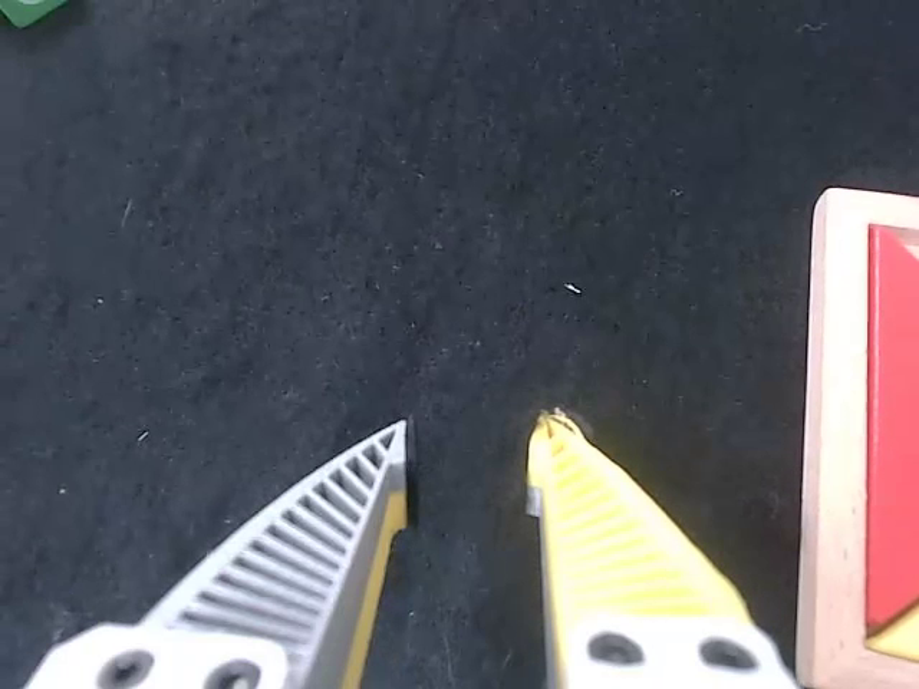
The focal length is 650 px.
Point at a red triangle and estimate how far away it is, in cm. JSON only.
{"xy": [892, 549], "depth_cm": 13.5}
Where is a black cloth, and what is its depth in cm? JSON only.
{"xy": [297, 223], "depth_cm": 18.9}
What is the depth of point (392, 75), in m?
0.205
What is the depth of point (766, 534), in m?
0.145
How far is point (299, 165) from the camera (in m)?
0.196
